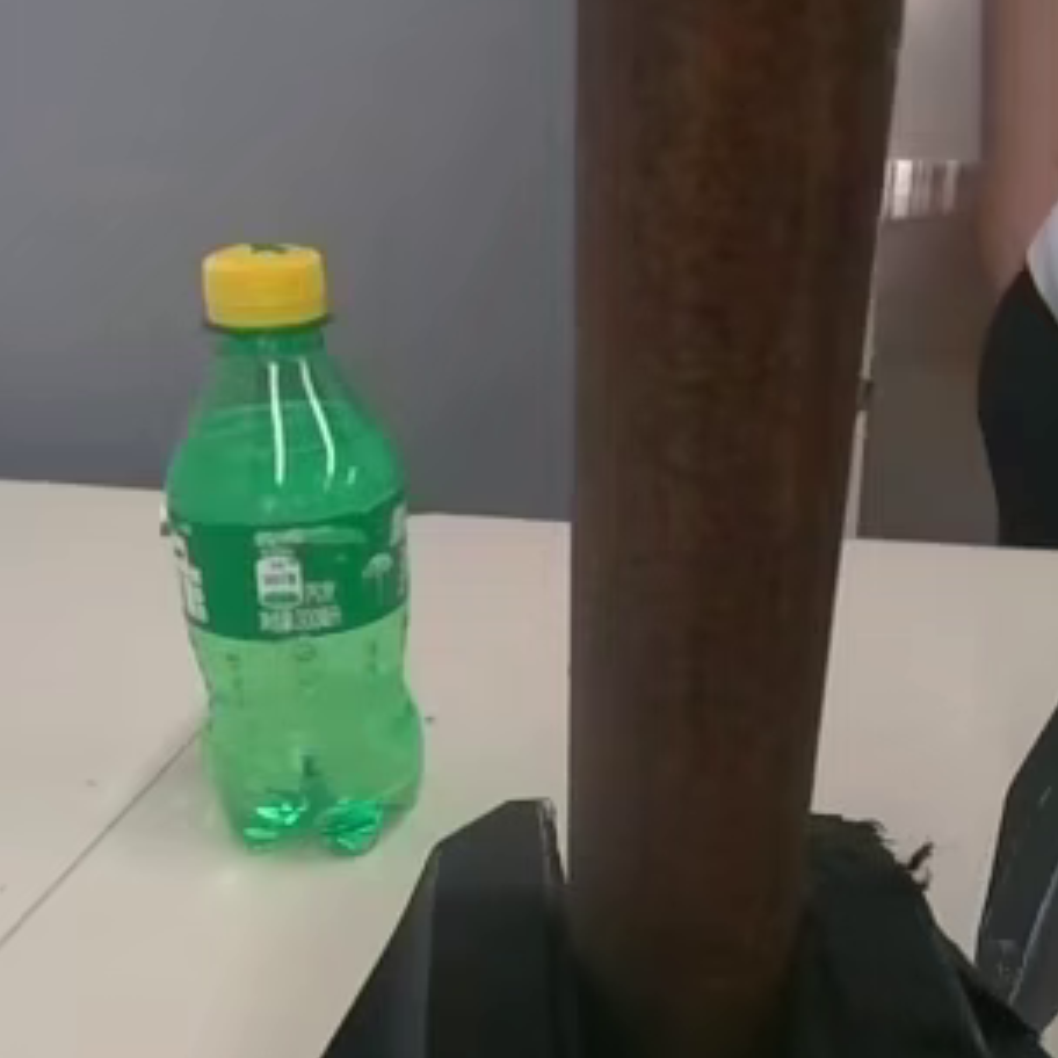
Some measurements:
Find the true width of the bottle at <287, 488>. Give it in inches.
2 inches
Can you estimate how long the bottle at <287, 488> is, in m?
0.16 metres
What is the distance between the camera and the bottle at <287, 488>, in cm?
33 centimetres
